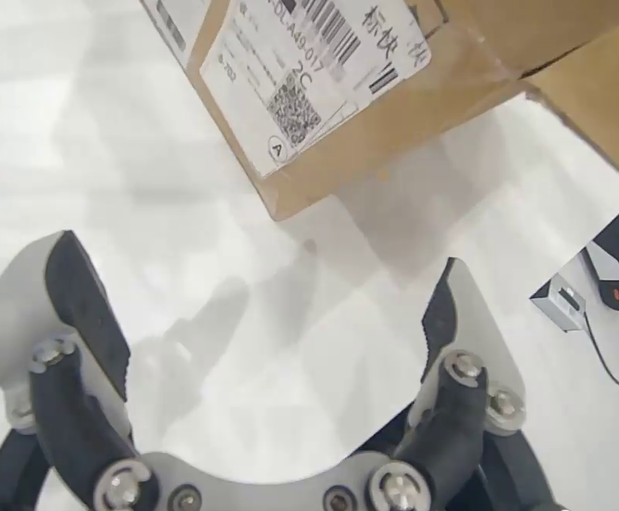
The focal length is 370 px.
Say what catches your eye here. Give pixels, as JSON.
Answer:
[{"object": "box", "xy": [314, 29]}]

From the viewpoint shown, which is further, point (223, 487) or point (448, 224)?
point (448, 224)

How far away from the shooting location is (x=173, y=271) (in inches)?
7.99

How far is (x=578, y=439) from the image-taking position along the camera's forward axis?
4.985ft

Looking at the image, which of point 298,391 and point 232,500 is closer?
point 232,500

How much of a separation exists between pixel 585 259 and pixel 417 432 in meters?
2.040

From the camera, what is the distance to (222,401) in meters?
0.205

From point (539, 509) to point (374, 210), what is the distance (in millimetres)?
230

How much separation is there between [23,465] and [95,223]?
14.1 centimetres

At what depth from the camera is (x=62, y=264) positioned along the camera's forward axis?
9.2 centimetres

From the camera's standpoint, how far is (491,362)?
0.309ft

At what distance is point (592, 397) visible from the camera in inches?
63.58

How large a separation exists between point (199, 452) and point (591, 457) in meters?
1.939

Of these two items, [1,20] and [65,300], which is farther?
[1,20]

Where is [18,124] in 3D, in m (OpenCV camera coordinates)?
(-0.153, -0.069, 0.171)

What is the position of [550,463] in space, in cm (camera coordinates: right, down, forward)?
(87.3, 75.8, 141.1)

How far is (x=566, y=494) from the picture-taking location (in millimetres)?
1438

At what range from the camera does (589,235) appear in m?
0.447
